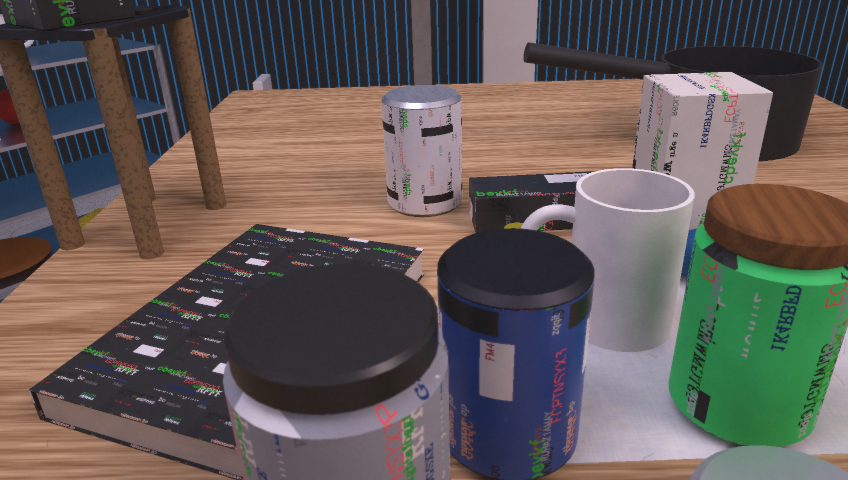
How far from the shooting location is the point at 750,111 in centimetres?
46.2

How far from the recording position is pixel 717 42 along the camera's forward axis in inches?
106.63

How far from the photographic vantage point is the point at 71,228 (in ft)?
1.850

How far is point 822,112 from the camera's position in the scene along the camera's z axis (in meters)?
0.867

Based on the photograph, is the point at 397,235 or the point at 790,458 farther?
the point at 397,235

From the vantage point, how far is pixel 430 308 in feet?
0.728

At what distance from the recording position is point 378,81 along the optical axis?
269.5 centimetres

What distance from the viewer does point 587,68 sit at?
72.1cm

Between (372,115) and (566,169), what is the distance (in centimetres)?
33.2

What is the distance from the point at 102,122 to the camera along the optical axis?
144.7 centimetres

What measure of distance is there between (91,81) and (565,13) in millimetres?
1962

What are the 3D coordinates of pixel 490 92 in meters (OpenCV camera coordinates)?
(0.106, -0.235, 1.018)

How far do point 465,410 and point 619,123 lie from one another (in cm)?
63.8

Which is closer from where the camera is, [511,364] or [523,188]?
[511,364]

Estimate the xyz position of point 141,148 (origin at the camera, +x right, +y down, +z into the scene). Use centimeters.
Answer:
(-28.3, -9.2, 64.0)

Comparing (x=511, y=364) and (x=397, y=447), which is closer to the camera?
(x=397, y=447)

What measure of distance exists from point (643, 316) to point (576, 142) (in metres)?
0.424

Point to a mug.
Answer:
(629,251)
